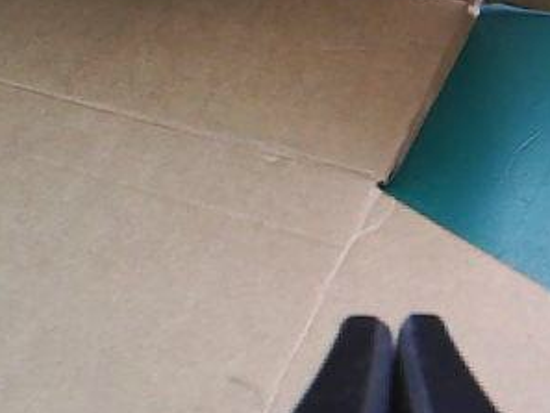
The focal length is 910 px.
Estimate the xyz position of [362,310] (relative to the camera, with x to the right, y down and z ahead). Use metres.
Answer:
(0.028, 0.033, 0.292)

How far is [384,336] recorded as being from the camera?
0.110 m

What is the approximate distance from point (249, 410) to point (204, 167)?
0.094 metres

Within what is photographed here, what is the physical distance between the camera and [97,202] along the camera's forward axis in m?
0.331

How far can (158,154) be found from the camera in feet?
1.119

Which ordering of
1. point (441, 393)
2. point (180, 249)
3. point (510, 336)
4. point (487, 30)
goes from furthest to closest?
point (487, 30), point (180, 249), point (510, 336), point (441, 393)

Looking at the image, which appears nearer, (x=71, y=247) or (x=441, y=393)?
(x=441, y=393)

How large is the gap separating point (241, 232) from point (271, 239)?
0.011m

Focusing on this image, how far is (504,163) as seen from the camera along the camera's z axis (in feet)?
1.041

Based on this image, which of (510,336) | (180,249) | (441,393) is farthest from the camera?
(180,249)

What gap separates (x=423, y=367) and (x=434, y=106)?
0.246 metres

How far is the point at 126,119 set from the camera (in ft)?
1.158

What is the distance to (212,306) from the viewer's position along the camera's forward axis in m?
0.300

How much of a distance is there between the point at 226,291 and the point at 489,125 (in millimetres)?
113

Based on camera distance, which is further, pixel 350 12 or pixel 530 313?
pixel 350 12

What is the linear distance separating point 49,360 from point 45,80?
0.124 metres

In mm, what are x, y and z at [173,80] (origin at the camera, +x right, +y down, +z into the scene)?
(-40, -50, 363)

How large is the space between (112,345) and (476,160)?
137 mm

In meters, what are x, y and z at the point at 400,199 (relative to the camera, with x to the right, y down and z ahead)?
(0.044, -0.002, 0.315)

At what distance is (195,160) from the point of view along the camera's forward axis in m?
0.337

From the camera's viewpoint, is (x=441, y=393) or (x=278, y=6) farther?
(x=278, y=6)

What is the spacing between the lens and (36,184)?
340 millimetres

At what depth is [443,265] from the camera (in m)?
0.297
